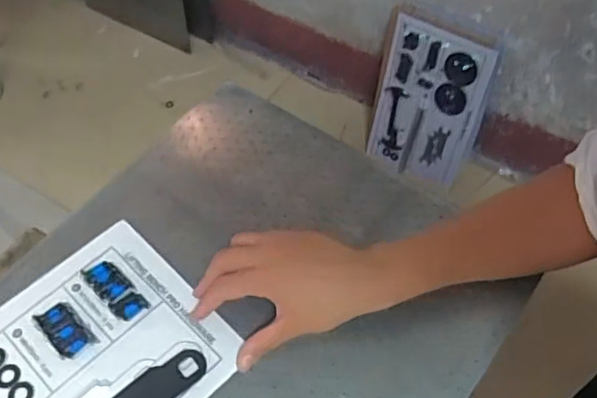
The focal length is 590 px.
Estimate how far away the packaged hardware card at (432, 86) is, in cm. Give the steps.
Opposite edges: (447, 28), (407, 174)
Actual size ≈ 34.2 cm
Size in the image = sqrt((447 - 407)^2 + (174 - 28)^2) = 151 px
Distance = focal length * actual size / size in the image = 590 * 34.2 / 151 = 133.6 cm
